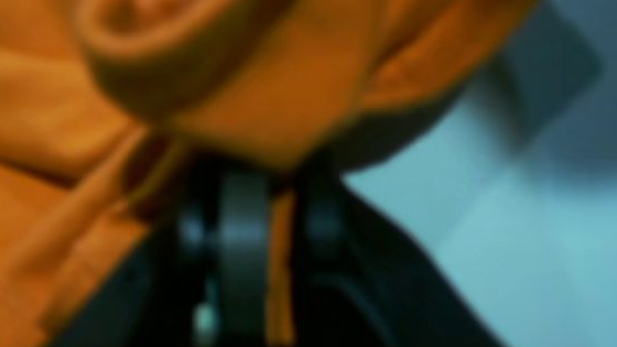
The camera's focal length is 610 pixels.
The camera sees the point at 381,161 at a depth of 0.12 m.
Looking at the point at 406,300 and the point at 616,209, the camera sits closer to the point at 406,300.
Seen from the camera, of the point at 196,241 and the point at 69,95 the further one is the point at 69,95.
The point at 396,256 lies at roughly 0.09 m from the camera.
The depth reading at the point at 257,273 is 0.09 m.
